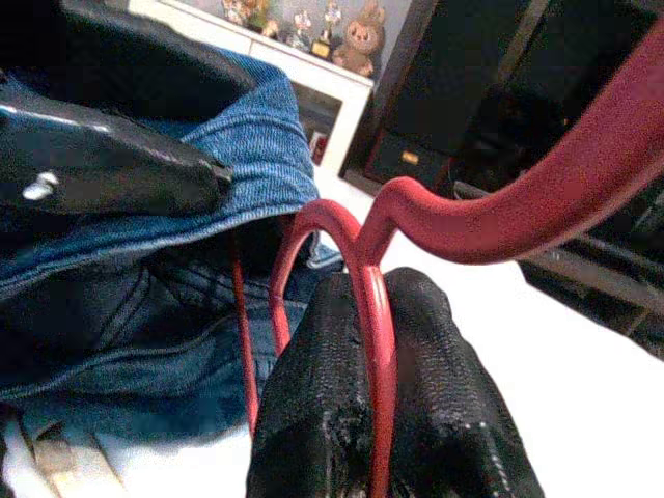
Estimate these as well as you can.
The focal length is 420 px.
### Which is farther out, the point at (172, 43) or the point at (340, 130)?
The point at (340, 130).

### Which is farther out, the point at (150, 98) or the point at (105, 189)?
The point at (150, 98).

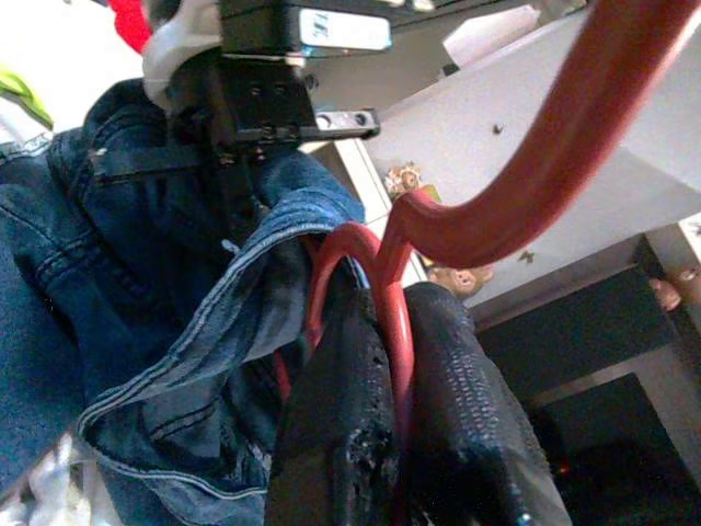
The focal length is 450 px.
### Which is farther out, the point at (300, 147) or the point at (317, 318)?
The point at (300, 147).

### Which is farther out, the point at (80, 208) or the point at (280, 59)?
The point at (80, 208).

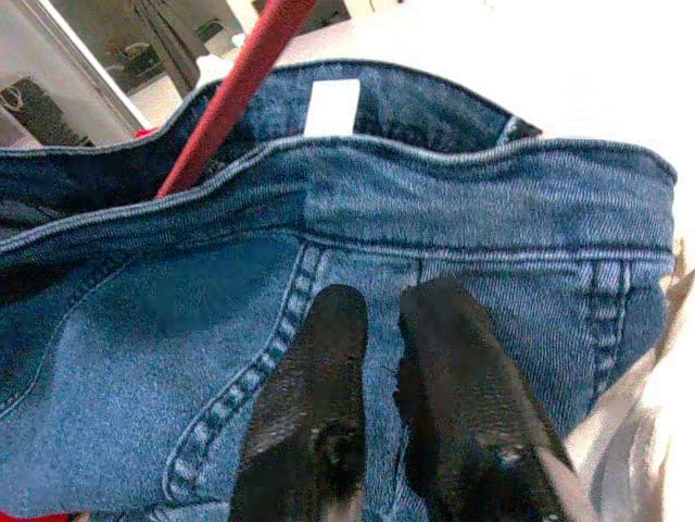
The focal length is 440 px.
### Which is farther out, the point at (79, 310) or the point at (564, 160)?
The point at (79, 310).

